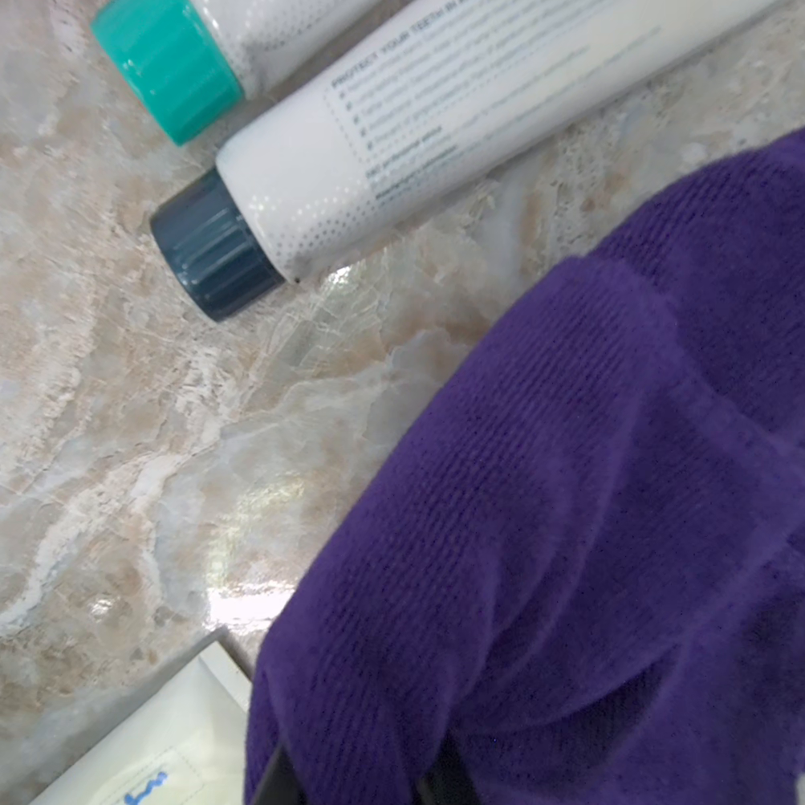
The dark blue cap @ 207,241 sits 11.3 centimeters from the camera.
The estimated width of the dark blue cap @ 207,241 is 1.9 centimeters.
